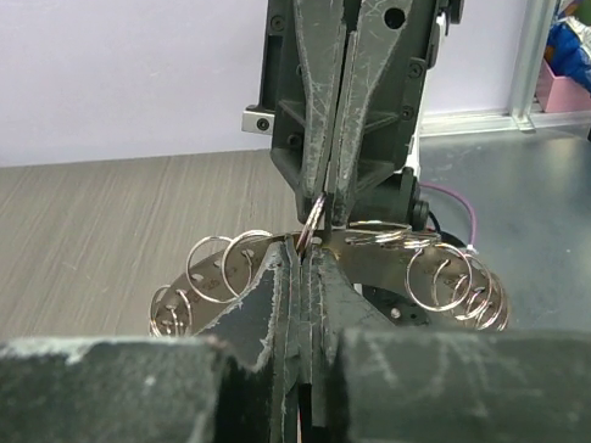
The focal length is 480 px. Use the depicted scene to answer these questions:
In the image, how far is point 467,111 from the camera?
784mm

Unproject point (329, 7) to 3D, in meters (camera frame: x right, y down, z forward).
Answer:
(0.012, -0.075, 0.165)

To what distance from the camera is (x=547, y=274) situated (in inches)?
22.06

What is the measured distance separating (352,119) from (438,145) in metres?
0.641

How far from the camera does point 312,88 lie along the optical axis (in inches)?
6.12

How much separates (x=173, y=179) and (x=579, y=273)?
596 mm

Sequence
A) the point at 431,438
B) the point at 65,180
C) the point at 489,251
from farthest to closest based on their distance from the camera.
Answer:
the point at 65,180 → the point at 489,251 → the point at 431,438

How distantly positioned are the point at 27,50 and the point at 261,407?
2.796 ft

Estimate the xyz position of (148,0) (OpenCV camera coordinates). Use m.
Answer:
(-0.212, -0.319, 0.678)

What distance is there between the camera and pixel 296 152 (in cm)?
19.8

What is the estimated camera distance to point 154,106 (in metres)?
0.804

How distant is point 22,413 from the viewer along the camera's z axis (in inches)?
1.27

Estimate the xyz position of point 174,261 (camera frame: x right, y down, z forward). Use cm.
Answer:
(-16.3, 5.3, 65.8)

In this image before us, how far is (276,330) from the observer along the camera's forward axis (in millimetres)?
82

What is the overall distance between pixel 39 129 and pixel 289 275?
87.8 centimetres

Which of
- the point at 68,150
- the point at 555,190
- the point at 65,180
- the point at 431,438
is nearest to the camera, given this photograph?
the point at 431,438

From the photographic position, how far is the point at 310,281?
108 mm

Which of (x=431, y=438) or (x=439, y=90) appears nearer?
(x=431, y=438)

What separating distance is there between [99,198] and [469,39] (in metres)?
0.630

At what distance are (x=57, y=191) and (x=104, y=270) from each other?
8.82 inches

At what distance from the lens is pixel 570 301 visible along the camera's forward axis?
532mm

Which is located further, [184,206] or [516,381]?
[184,206]

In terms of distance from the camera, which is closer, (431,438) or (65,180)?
(431,438)
